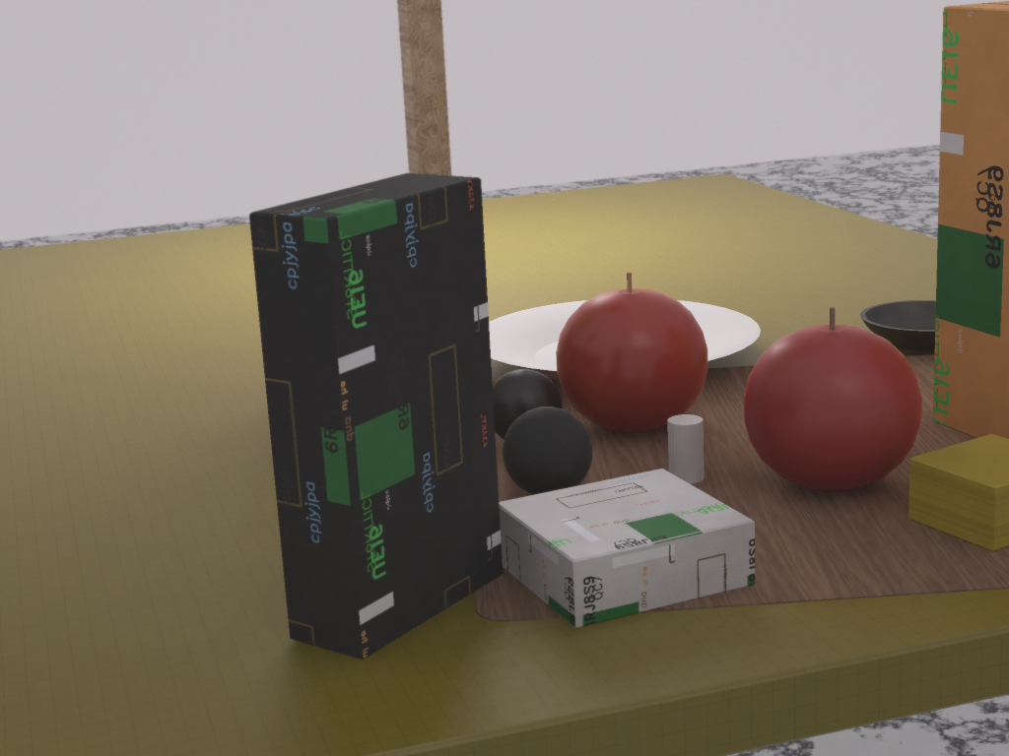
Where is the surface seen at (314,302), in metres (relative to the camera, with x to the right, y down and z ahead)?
(-0.067, -0.027, 0.570)

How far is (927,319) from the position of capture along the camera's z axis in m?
1.013

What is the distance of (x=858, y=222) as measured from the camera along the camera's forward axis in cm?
136.3

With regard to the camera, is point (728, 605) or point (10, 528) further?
point (10, 528)

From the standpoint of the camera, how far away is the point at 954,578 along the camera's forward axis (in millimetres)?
649

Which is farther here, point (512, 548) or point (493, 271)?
point (493, 271)

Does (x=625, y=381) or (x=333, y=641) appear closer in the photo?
(x=333, y=641)

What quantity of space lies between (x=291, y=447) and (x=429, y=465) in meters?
0.057

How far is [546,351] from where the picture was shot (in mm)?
998

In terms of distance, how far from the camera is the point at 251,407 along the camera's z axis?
36.72 inches

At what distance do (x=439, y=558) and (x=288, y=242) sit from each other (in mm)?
146

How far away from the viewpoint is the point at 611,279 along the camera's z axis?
1205 millimetres

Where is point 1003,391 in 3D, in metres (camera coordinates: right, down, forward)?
(0.245, 0.007, 0.787)

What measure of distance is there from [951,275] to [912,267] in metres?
0.392

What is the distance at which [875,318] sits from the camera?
1.005 metres

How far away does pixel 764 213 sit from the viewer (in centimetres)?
142.7

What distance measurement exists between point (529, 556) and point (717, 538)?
0.076 metres
